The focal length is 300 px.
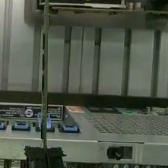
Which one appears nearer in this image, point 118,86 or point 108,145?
point 108,145

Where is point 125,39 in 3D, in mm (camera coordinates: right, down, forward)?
(54, -60, 408)

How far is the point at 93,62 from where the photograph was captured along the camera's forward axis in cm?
40.2

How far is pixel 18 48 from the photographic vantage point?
0.380 metres

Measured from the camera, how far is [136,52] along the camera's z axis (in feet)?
1.355

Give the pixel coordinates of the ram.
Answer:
(44, 75)

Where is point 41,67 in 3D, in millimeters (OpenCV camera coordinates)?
(-56, -22, 388)

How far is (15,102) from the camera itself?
371 millimetres

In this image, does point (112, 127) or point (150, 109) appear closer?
point (112, 127)

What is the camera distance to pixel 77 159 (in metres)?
0.233

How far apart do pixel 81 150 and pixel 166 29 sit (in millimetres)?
244

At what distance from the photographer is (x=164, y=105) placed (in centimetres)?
40.8

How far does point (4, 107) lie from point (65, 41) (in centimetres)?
11.6

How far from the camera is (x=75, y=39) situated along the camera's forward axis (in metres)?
0.395

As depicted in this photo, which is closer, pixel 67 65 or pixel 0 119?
pixel 0 119

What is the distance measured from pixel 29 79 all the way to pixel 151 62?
16.4 cm

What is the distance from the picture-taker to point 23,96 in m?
0.372

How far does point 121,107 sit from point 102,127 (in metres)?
0.118
